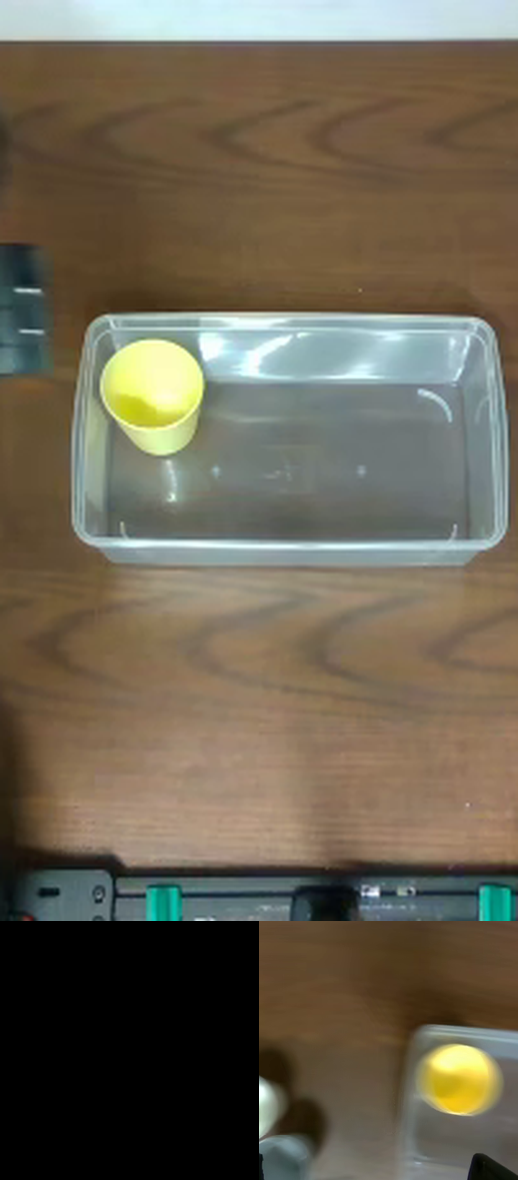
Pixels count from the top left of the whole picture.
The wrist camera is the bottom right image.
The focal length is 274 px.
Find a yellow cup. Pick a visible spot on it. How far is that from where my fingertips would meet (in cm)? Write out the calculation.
Where the fingertips would meet: at (359, 1170), depth ≈ 9.5 cm
Yellow cup: at (458, 1078), depth ≈ 29.9 cm
Forward = object depth - fingertip depth = 29.9 - 9.5 = 20.4 cm
Right of the fingertips ≈ 10.6 cm
Down from the fingertips ≈ -2.9 cm
Straight-line distance = √(forward² + right² + down²) = √(20.4² + 10.6² + (-2.9)²) = 23.2 cm
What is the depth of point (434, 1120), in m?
0.378
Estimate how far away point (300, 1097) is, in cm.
38.4
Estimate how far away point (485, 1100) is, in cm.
29.6
